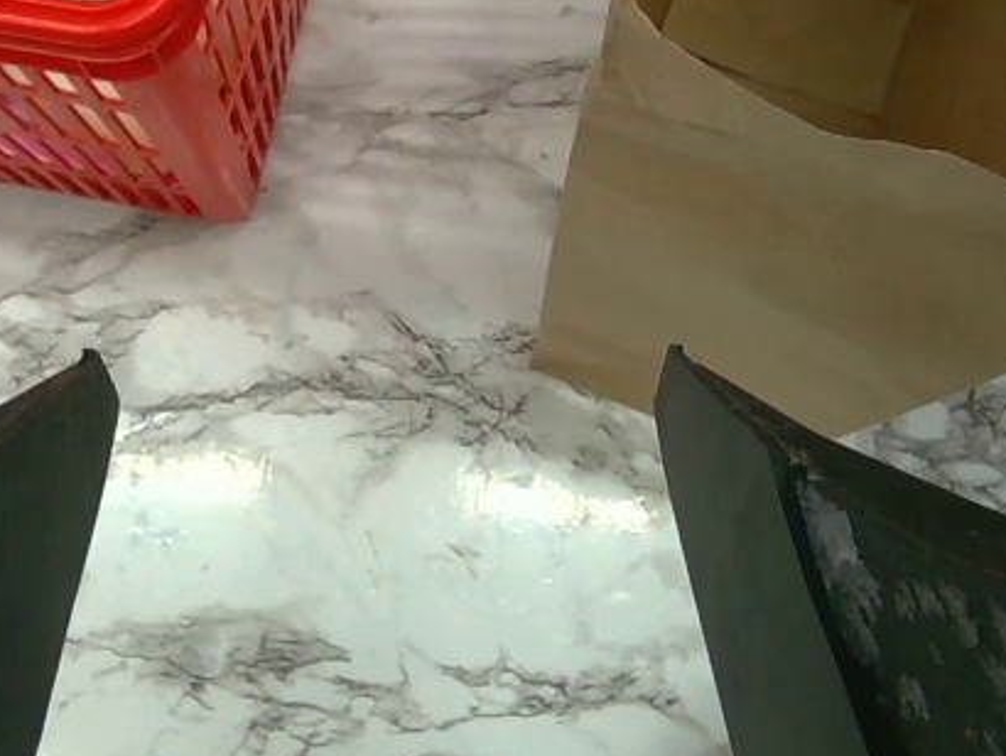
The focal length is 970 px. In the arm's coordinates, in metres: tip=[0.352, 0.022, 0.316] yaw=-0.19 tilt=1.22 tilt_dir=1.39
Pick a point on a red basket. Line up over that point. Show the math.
Red basket: at (155, 57)
Spot straight below the gripper: (432, 534)
Error right in the picture: about -0.065 m
Error up in the picture: about 0.107 m
Picture right, in the arm's axes = (cos(yaw), sin(yaw)) = (cos(-0.19), sin(-0.19)) = (0.982, -0.189)
Picture up, in the arm's axes = (-sin(yaw), cos(yaw)) = (0.189, 0.982)
Move = error right * picture right + error up * picture up = -0.065 * (0.982, -0.189) + 0.107 * (0.189, 0.982) = (-0.044, 0.117) m
Target = tip + move = (0.352, 0.022) + (-0.044, 0.117) = (0.308, 0.139) m
Length of the move = sqrt((-0.044)^2 + 0.117^2) = 0.125 m
Lined up before the move (within 0.02 m)? 0.125 >= 0.02, so no
